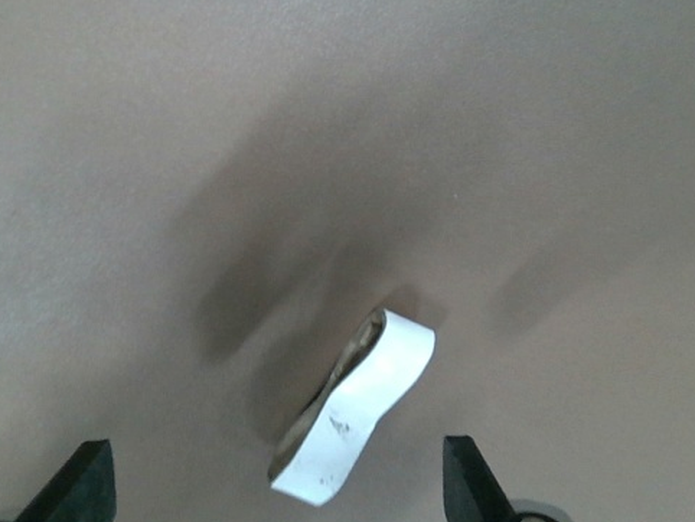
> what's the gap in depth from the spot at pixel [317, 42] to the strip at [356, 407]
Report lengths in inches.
Approx. 1.0 inches.
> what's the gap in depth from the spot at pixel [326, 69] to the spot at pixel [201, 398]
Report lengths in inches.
Approx. 1.3 inches.
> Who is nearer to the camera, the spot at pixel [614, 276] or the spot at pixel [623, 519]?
The spot at pixel [614, 276].
